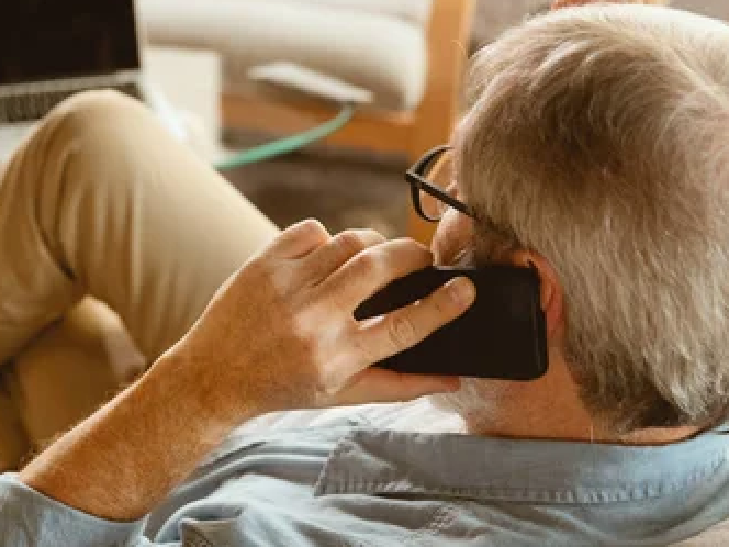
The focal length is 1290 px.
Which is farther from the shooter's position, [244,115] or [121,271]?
[244,115]

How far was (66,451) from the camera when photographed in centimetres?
99

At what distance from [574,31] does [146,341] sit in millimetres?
708

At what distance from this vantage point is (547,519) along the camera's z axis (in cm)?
91

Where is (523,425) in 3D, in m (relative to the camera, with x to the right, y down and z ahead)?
(0.12, 0.11, 0.97)

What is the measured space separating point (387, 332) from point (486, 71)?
0.21m

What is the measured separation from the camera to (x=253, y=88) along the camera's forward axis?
221 centimetres

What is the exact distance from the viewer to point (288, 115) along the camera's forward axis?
2.12 m

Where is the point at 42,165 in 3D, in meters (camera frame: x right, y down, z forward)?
(-0.37, -0.13, 1.48)

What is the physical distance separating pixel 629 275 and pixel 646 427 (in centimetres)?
15

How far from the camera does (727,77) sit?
0.86 meters

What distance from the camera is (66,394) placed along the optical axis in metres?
1.45

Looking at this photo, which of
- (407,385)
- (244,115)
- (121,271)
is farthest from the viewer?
(244,115)

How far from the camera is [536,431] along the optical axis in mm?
972

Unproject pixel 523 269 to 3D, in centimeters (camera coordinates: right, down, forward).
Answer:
(11, 0, 89)

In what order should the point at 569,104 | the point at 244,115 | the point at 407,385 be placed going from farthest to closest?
the point at 244,115
the point at 407,385
the point at 569,104

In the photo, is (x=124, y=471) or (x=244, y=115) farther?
(x=244, y=115)

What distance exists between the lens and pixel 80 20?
6.72 ft

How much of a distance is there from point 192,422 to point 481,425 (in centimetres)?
22

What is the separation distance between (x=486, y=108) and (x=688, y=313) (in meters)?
0.20

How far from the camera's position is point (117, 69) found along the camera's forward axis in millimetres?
2075

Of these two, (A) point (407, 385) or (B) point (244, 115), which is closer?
(A) point (407, 385)

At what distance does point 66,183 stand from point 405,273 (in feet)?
2.11
